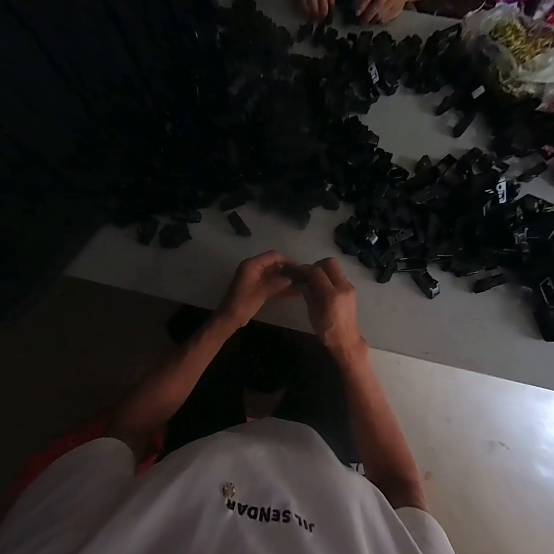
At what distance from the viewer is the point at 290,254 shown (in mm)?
433

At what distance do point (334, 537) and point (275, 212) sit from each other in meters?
0.41

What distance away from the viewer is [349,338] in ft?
1.05

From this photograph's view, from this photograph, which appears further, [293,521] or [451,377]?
[451,377]

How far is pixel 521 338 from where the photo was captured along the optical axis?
407 millimetres

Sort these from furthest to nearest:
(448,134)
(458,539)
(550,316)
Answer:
(458,539) → (448,134) → (550,316)

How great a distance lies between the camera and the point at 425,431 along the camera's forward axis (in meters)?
0.86

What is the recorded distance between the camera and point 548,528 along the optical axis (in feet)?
2.54

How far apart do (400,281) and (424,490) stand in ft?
2.90

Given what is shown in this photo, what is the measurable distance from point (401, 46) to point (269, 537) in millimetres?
819

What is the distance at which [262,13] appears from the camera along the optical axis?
0.54 metres

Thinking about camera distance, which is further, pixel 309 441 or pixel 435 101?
pixel 435 101

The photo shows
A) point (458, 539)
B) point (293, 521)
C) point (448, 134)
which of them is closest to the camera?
point (293, 521)

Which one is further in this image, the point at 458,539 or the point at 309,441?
the point at 458,539

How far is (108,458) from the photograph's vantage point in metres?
0.27

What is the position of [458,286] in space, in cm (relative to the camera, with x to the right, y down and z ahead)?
(31.1, 1.7, 41.8)

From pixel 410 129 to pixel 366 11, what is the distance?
275 mm

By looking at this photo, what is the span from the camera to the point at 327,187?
17.27 inches

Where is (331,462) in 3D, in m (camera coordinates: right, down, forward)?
(0.062, 0.211, 0.278)

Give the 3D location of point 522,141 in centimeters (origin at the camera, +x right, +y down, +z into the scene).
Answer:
(47.3, -26.1, 47.1)

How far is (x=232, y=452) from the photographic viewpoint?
10.32 inches

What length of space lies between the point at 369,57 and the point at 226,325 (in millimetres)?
606

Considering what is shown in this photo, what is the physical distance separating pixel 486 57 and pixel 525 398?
101.8 centimetres
